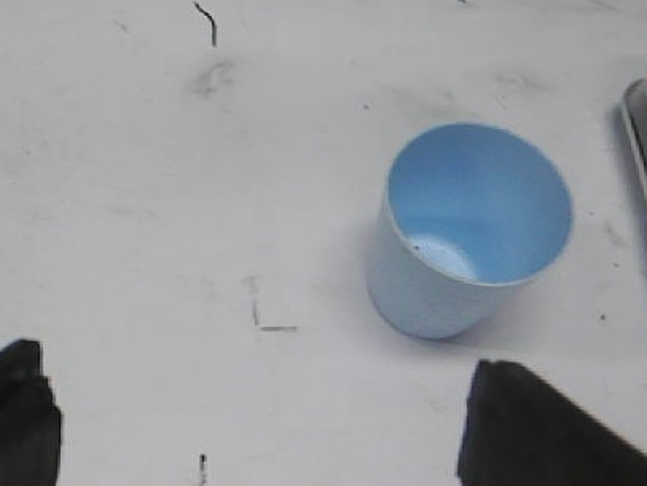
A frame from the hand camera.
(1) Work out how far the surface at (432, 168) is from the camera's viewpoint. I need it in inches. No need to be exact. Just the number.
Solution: 14
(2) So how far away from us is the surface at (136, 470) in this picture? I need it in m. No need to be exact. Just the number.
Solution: 0.32
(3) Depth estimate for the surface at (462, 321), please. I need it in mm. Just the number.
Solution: 343
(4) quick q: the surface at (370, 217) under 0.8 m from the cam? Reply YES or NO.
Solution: YES.
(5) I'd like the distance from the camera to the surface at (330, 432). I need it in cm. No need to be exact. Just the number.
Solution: 34
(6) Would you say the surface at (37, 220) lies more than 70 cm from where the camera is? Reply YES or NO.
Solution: NO.
